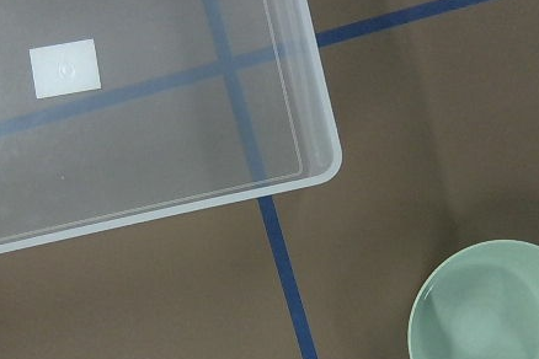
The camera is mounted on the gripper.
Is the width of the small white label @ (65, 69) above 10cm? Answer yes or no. No.
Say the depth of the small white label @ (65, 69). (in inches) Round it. 16in.
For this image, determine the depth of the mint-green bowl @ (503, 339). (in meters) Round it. 0.40m.
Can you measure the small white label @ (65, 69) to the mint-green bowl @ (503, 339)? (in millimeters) 356mm.
